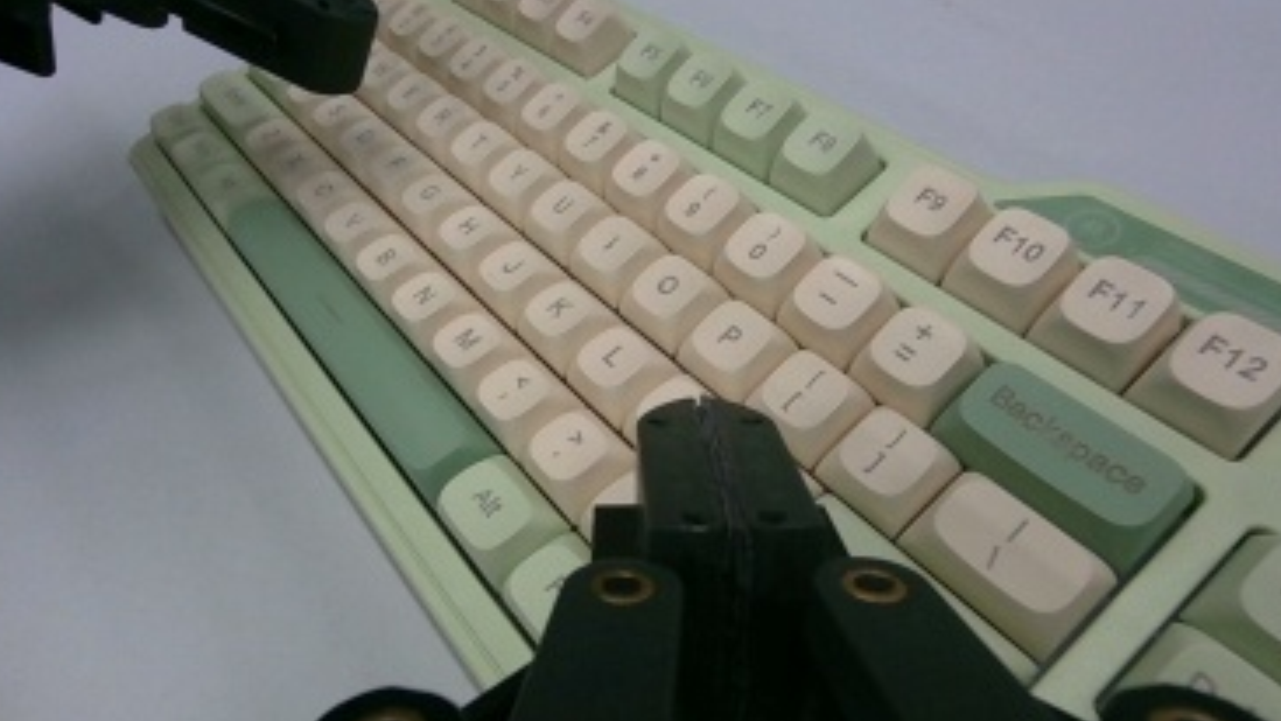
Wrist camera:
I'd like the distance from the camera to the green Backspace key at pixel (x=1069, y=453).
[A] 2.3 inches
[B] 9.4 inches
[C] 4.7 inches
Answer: C
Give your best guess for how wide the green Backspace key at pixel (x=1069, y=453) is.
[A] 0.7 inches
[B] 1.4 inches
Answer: A
